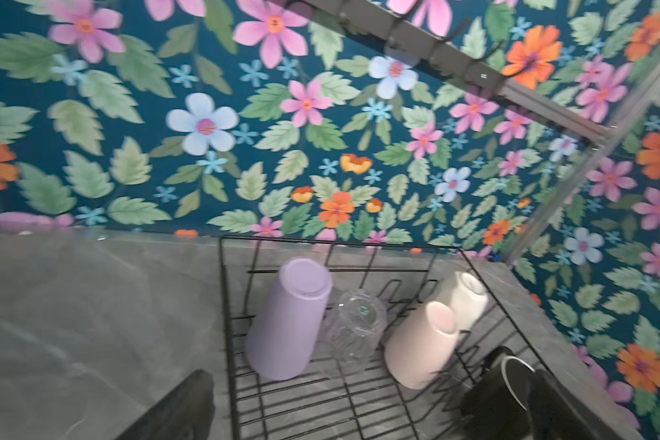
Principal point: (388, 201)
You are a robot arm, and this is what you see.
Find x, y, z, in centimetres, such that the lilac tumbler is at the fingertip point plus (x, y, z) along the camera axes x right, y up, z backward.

(-10.1, -8.7, -26.3)

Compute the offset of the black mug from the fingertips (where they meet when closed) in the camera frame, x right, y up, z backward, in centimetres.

(16.1, -18.4, -31.5)

